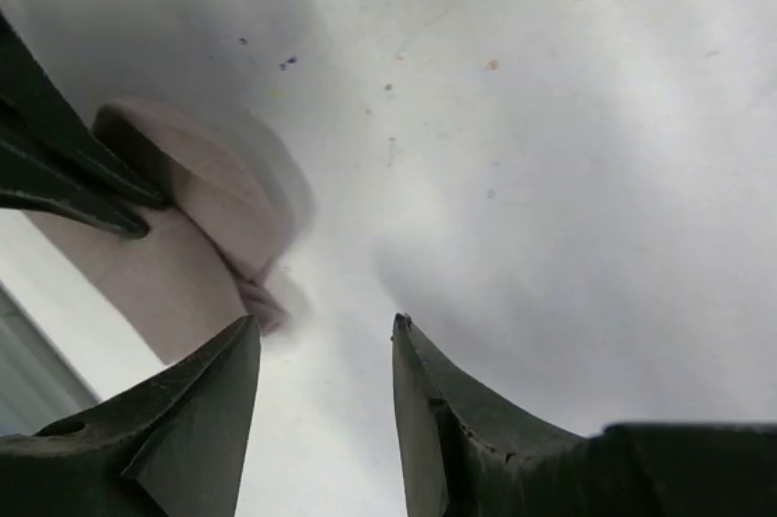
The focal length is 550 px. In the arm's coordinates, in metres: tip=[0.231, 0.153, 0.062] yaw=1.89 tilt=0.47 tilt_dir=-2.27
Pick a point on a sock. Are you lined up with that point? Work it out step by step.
Sock: pixel (200, 259)
Spot straight below the gripper: (369, 245)
Offset right in the picture ≈ -0.054 m
Offset up in the picture ≈ -0.001 m
Picture right, in the arm's axes = (cos(yaw), sin(yaw)) = (cos(1.89), sin(1.89)) = (-0.314, 0.949)
Picture up, in the arm's axes = (-sin(yaw), cos(yaw)) = (-0.949, -0.314)
Move = offset right · picture right + offset up · picture up = -0.054 · (-0.314, 0.949) + (-0.001) · (-0.949, -0.314) = (0.018, -0.051) m
New position = tip + move = (0.231, 0.153) + (0.018, -0.051) = (0.249, 0.102) m
Distance to move = √(0.018² + (-0.051)²) = 0.054 m
Lined up (within 0.02 m)? 0.054 ≥ 0.02, so no
